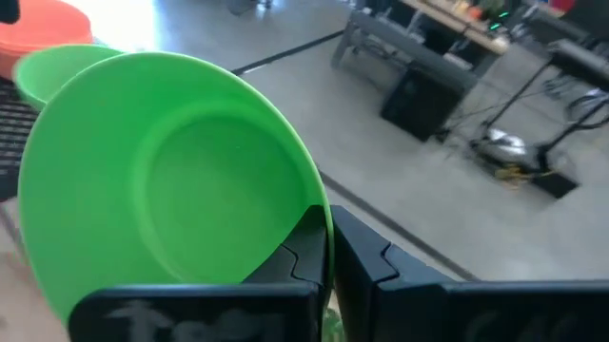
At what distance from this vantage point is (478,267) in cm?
182.8

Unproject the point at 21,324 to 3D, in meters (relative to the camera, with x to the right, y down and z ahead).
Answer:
(-0.300, 0.166, 0.326)

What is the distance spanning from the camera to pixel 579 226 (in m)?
2.501

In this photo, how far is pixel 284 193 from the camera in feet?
0.459

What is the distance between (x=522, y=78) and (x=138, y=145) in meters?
4.916

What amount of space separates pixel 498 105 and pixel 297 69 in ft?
7.551

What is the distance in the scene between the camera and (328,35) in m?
3.668

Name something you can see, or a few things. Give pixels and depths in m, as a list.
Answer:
- bowl [228, 195]: 0.148 m

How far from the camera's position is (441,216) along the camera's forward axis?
2042mm

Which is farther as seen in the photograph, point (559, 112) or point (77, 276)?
point (559, 112)

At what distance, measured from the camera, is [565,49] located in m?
2.353

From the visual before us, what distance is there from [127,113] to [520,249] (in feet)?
8.380

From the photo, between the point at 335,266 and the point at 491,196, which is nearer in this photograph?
the point at 335,266

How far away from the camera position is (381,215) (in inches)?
73.30

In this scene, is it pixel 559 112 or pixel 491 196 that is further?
pixel 559 112

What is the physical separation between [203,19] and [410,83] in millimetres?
2014

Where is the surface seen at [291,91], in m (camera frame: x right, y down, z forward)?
(-0.094, -0.622, 2.506)

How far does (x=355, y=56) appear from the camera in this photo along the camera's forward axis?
3.439 metres
